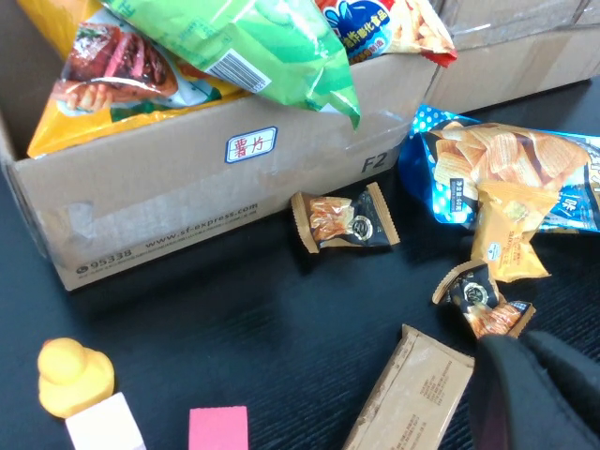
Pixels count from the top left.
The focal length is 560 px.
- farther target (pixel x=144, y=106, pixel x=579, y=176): pixel x=579, y=176
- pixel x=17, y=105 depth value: 484 mm
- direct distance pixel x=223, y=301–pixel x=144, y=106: 170 mm
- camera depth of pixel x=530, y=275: 482 mm
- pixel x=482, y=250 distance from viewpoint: 482 mm
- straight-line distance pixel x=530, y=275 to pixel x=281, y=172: 228 mm
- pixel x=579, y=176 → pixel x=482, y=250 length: 118 mm
